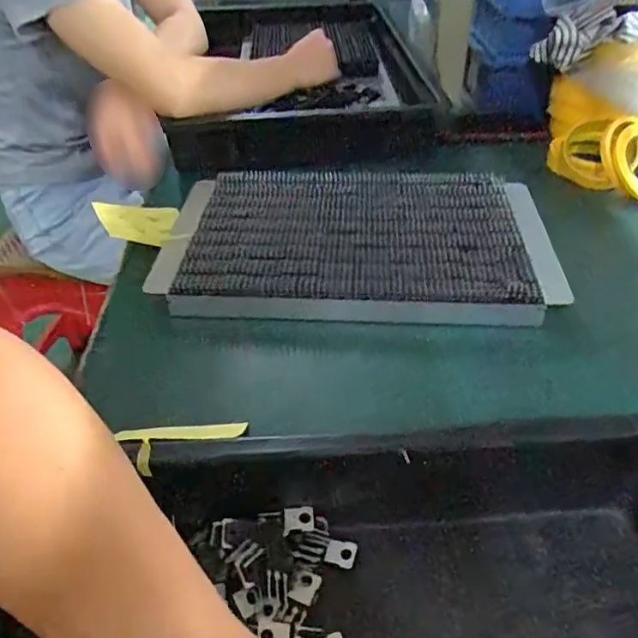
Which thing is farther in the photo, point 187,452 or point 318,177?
point 318,177

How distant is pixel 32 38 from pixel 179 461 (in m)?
0.71

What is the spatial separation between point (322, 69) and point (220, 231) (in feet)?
1.93

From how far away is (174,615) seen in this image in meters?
0.20

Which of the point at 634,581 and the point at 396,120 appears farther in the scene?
the point at 396,120

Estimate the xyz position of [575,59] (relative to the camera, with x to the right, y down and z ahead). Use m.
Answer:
(0.336, -0.339, 0.738)

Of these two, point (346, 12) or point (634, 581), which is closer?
point (634, 581)

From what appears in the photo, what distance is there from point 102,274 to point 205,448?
2.191 feet

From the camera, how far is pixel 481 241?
21.77 inches

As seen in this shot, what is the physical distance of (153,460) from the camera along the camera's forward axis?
0.31 metres

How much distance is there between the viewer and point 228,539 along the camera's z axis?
0.31 metres

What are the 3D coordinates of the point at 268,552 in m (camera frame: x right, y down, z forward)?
(-0.027, 0.127, 0.307)

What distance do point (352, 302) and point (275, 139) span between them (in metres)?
0.34

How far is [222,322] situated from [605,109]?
1.885 ft

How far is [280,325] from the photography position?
20.13 inches

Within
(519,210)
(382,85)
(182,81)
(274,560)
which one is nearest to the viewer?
(274,560)

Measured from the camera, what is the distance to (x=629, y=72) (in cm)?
70.8

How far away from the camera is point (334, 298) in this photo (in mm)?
495

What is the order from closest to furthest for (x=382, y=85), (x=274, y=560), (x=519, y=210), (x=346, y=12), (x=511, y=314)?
(x=274, y=560) → (x=511, y=314) → (x=519, y=210) → (x=382, y=85) → (x=346, y=12)

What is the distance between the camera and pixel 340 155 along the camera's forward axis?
799 mm

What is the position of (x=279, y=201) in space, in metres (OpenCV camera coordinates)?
(-0.043, -0.127, 0.607)

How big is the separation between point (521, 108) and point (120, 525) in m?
0.81

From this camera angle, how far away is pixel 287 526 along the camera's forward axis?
320 mm
